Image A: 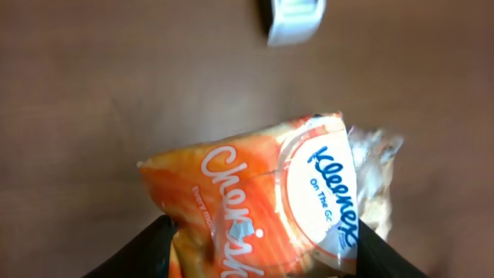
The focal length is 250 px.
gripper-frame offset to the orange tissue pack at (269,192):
0.7cm to the right / 2.8cm up / 1.4cm back
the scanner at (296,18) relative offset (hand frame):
7.5cm to the right / 7.0cm up / 36.0cm forward
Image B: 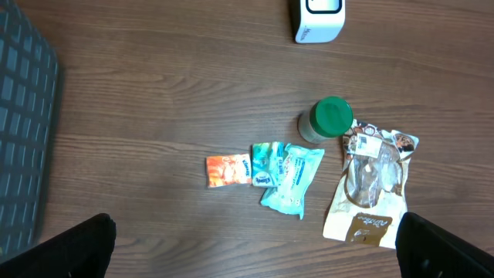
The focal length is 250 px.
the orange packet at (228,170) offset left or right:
3.3cm to the left
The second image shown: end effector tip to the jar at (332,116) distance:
34.4cm
